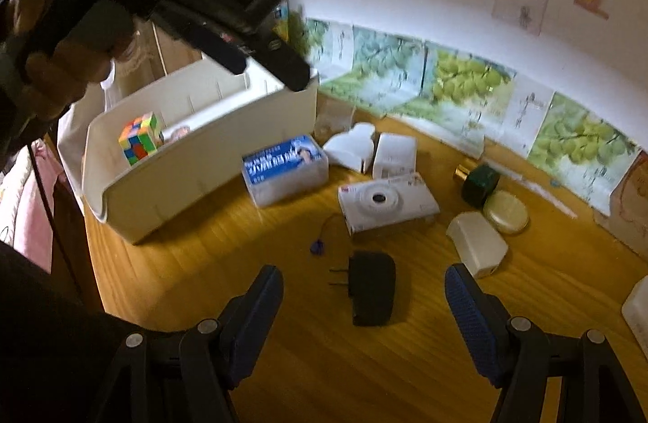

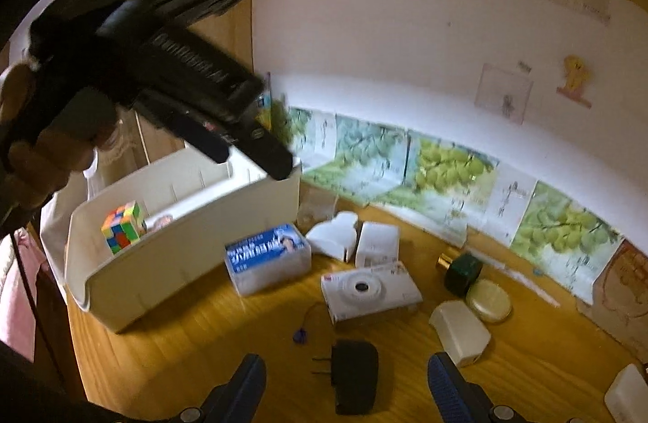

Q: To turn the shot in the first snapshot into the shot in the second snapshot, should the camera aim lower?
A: No
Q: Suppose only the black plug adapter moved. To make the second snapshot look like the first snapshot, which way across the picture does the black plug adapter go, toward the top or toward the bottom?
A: Toward the top
